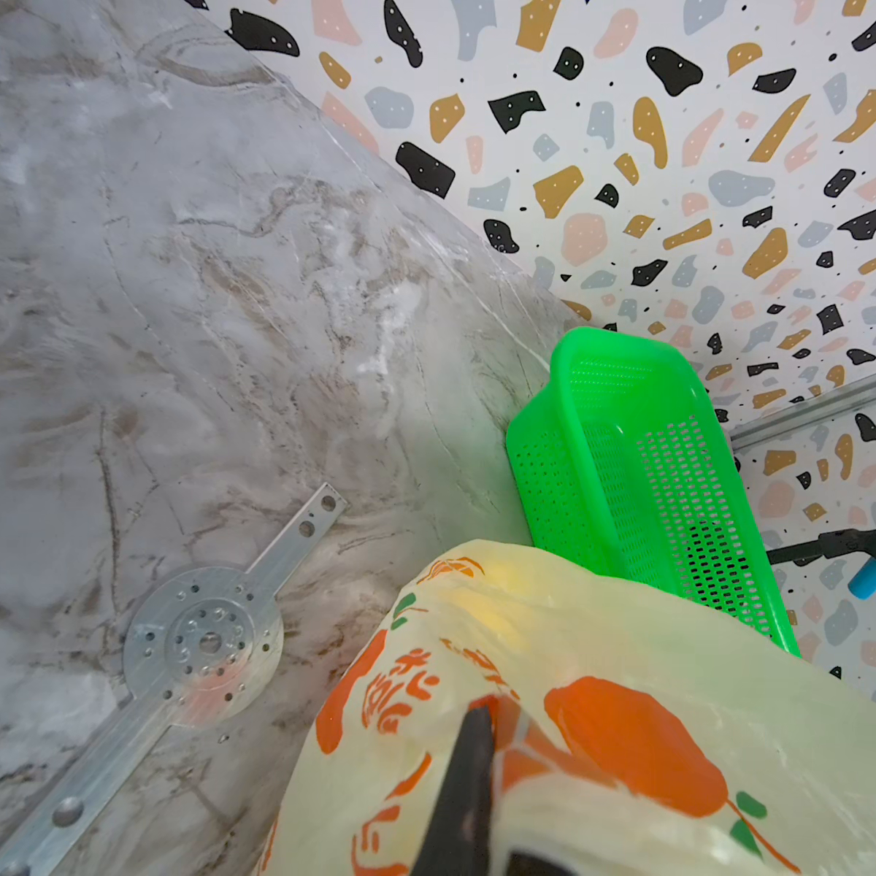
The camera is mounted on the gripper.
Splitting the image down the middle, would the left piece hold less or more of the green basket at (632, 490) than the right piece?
less
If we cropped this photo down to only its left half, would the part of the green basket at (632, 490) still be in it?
no
